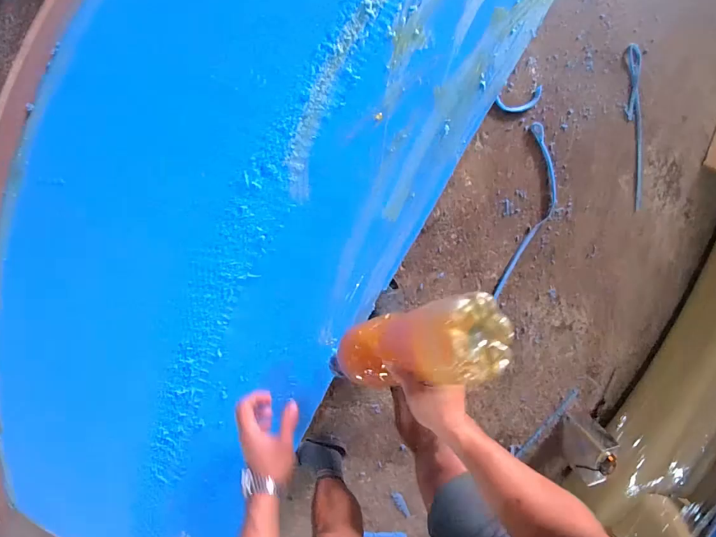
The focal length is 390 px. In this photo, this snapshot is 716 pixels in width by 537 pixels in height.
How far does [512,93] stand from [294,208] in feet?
2.229

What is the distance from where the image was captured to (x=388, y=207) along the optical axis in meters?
0.516

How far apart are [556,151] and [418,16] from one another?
0.635 metres

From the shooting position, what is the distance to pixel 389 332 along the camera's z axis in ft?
1.300

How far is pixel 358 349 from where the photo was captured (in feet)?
1.432

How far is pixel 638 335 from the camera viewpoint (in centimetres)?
109.2

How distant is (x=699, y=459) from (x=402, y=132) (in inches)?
54.07

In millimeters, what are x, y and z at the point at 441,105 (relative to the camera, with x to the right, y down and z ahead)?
(108, -221, 487)

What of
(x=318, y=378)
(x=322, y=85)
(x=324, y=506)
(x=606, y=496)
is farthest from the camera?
(x=606, y=496)

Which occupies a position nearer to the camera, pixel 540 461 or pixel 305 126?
pixel 305 126

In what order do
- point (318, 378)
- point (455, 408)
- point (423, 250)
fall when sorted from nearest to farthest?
point (455, 408)
point (318, 378)
point (423, 250)

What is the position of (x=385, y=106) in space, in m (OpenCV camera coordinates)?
(0.032, -0.212, 0.480)

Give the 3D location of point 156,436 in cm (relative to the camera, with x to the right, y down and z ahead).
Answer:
(-34.1, 26.7, 54.2)

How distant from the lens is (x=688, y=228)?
3.313 feet

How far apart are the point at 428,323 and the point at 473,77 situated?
14.14 inches

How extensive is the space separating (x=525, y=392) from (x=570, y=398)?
0.216m

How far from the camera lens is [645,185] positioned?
3.151 feet

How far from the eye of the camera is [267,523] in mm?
374

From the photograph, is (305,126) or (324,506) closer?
(305,126)

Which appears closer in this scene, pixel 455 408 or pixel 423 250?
pixel 455 408

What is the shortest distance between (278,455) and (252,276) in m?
0.233

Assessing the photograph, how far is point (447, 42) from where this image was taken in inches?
18.30

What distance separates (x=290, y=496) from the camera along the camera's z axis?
1065 millimetres
